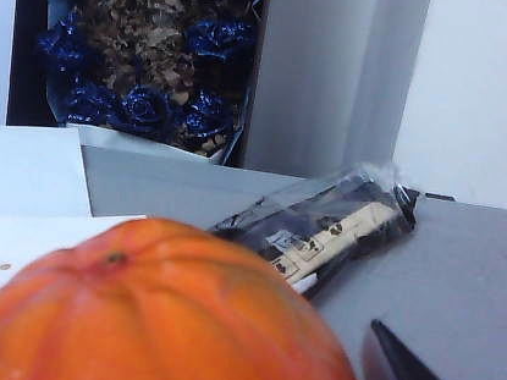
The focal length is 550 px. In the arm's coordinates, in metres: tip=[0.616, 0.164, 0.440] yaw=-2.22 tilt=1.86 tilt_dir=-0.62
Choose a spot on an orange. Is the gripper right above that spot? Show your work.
Orange: pixel (147, 321)
Going straight down, the gripper lands at: (149, 328)
Gap right in the picture ≈ 0.000 m
Gap up in the picture ≈ -0.015 m
Picture right, in the arm's axes = (cos(yaw), sin(yaw)) = (cos(-2.22), sin(-2.22)) = (-0.605, -0.797)
Picture up, in the arm's axes = (-sin(yaw), cos(yaw)) = (0.797, -0.605)
Move = gap right * picture right + gap up * picture up = 0.000 * (-0.605, -0.797) + (-0.015) * (0.797, -0.605) = (-0.012, 0.009) m
Goal = tip + move = (0.616, 0.164) + (-0.012, 0.009) = (0.604, 0.173) m
Length of the move = sqrt((-0.012)^2 + 0.009^2) = 0.015 m
Lined up (within 0.02 m)? 0.015 < 0.02, so yes
